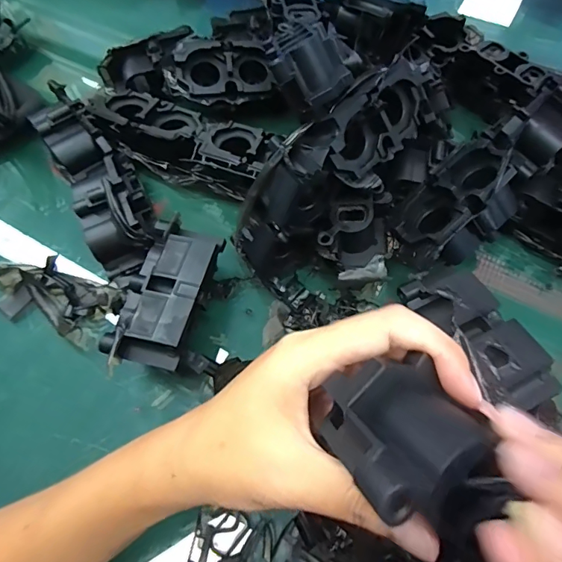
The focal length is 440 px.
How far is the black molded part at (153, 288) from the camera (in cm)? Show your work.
Endpoints: (173, 222), (155, 368)
Physical size ≈ 10.6 cm
Size in the image = sqrt((173 - 155)^2 + (368 - 222)^2) = 147 px
Depth = focal length * physical size / size in the image = 440 * 10.6 / 147 = 31.7 cm
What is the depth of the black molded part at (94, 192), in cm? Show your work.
Endpoints: (52, 81), (138, 267)
Physical size ≈ 17.4 cm
Size in the image = sqrt((138 - 52)^2 + (267 - 81)^2) = 205 px
Depth = focal length * physical size / size in the image = 440 * 17.4 / 205 = 37.3 cm
